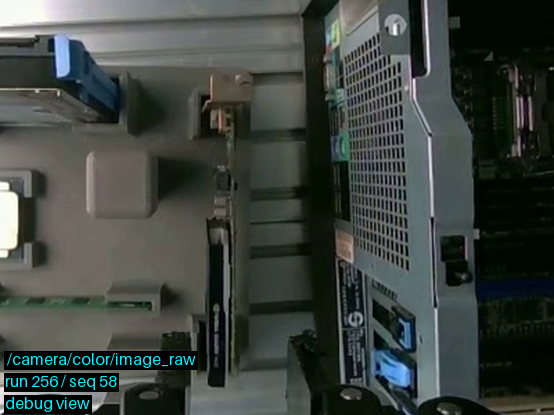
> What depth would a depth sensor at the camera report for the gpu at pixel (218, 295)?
29.8 centimeters.
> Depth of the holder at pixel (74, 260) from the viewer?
35.8 centimeters.
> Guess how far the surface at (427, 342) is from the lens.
23.0 centimeters.
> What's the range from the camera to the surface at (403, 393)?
25.8 centimeters.
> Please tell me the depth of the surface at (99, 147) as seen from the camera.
35.5 centimeters.
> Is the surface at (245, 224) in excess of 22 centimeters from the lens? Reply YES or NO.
YES.
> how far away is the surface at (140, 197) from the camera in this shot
22.5 centimeters.
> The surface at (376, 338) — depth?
36.7 centimeters.
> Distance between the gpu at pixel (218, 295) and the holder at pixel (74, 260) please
12.1 centimeters.
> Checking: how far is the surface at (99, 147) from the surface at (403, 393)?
23.6 centimeters.
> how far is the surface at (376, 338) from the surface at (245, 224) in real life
11.3 centimeters.
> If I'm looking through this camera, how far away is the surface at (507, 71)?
37.5 centimeters.
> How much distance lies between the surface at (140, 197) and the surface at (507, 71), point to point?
27.2 centimeters.
